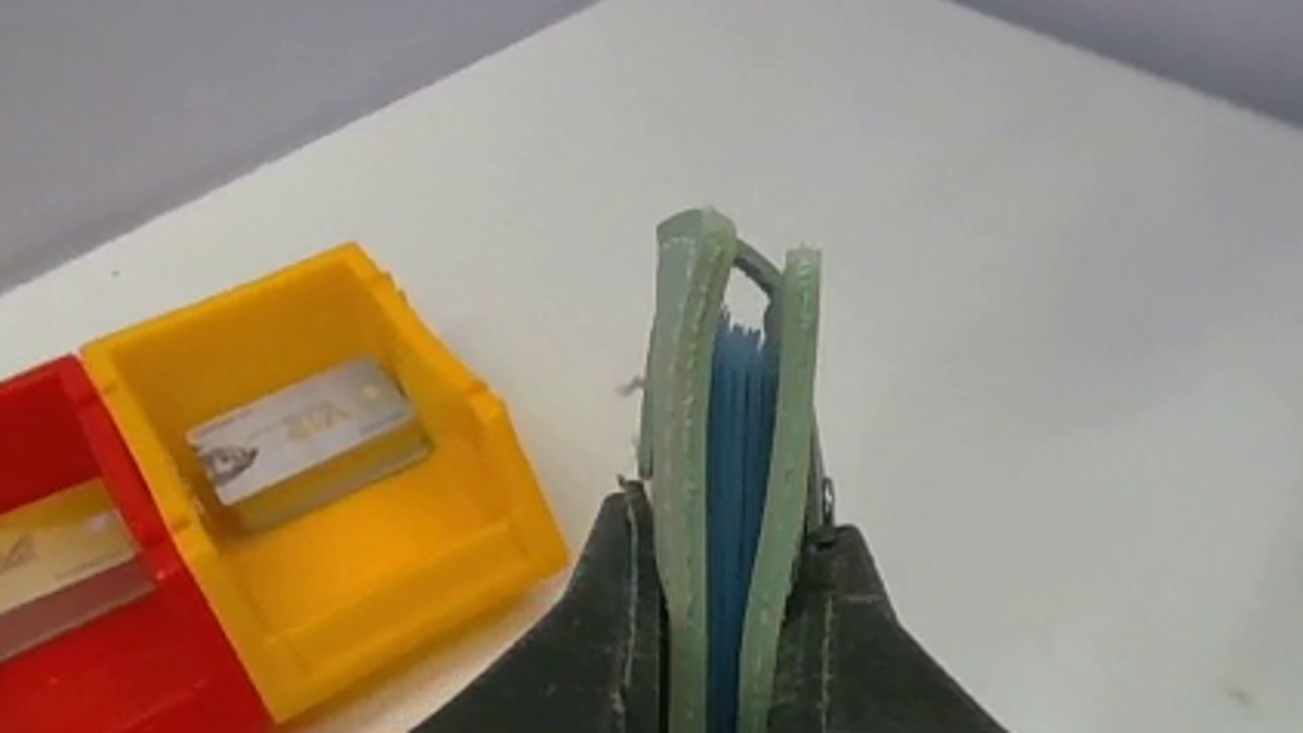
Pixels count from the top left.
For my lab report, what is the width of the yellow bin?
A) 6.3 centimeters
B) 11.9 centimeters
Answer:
B
